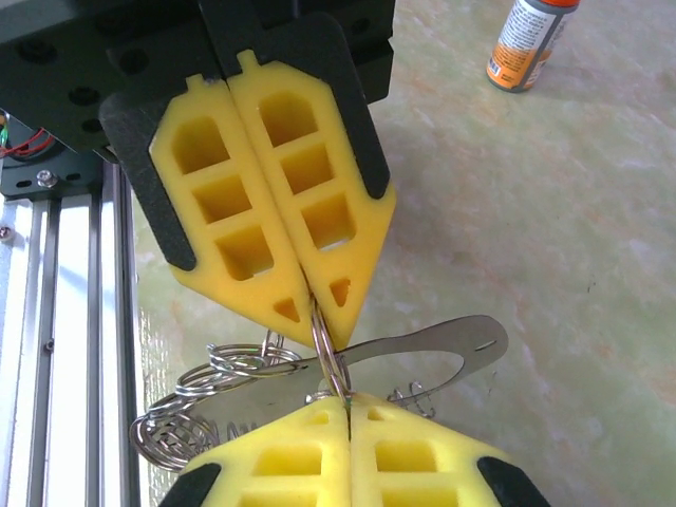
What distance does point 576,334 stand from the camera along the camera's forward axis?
0.299 m

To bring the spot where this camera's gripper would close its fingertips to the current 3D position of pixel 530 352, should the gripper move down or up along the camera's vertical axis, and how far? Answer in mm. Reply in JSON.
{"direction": "down", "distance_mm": 33}

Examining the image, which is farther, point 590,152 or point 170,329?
point 590,152

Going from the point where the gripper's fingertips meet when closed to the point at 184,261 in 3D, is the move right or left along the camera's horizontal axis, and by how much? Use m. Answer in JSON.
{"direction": "left", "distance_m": 0.035}

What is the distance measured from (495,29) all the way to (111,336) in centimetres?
50.8

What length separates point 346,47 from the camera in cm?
8.6

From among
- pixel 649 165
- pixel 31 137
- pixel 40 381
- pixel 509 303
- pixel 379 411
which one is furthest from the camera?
pixel 649 165

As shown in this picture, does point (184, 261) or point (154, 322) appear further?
point (154, 322)

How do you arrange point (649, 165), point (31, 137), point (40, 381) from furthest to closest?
point (649, 165)
point (31, 137)
point (40, 381)

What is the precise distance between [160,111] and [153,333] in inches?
8.91

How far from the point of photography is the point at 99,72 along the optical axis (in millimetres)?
93

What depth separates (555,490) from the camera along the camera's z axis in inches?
9.77

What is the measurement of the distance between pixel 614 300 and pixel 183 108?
34.3 centimetres

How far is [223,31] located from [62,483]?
0.877ft

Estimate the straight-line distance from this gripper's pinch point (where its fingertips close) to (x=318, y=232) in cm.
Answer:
4.3

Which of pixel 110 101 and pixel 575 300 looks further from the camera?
pixel 575 300

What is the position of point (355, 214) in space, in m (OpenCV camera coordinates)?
(0.003, -0.009, 0.090)

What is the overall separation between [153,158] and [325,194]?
36mm

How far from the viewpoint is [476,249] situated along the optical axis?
32.8 centimetres

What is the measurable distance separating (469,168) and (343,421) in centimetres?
33.2

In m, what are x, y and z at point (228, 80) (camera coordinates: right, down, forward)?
(-0.023, -0.036, 0.084)

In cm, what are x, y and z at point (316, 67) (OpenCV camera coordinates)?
(-0.5, -3.9, 8.6)

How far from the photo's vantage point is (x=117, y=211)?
12.62 inches

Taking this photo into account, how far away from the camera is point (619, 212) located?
359 mm

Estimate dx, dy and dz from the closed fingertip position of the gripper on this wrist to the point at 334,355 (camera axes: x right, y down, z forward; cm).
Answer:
(-0.3, -1.3, 0.3)

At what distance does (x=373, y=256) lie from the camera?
0.304 ft

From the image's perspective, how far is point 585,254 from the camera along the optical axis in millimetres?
335
